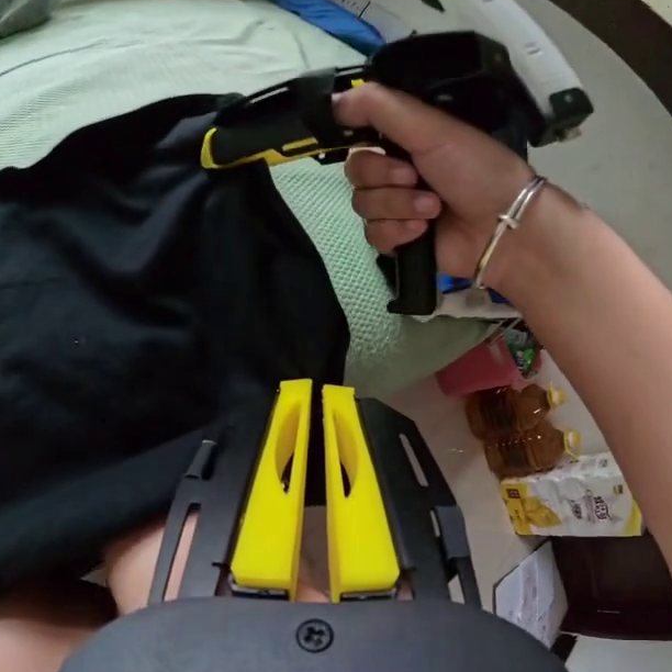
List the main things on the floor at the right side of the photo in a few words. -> amber bottles, white and yellow package, pink container, dark box
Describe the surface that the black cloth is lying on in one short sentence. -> The black cloth is lying on a pale green textured fabric cover.
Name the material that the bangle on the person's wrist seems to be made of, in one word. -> metal
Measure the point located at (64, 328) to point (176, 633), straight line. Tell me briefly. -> About 9.4 inches.
